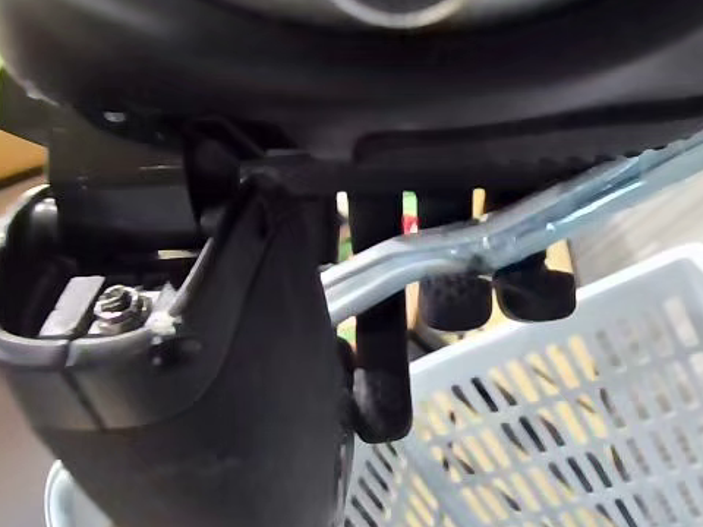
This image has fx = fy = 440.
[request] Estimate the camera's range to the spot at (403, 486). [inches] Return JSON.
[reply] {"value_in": 12.1}
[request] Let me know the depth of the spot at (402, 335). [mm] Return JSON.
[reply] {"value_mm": 112}
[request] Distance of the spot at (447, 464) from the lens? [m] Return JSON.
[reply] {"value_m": 0.318}
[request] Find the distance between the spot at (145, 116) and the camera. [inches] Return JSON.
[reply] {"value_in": 2.2}
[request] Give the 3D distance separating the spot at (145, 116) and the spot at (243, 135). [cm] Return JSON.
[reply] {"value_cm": 1.2}
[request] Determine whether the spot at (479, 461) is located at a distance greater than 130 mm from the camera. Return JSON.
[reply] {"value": true}
